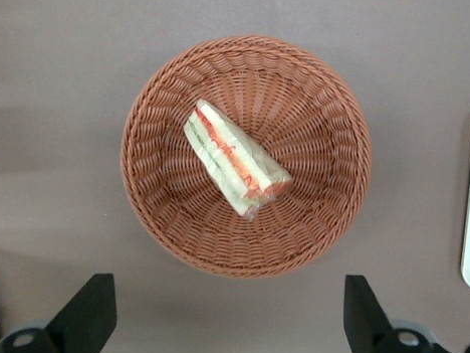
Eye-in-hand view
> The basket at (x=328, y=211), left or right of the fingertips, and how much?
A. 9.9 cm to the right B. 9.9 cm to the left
A.
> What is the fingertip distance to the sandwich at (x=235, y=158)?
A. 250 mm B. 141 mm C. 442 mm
A.
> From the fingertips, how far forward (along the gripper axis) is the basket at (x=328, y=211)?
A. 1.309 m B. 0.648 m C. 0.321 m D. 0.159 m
C.
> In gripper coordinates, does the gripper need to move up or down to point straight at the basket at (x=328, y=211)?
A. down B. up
A.
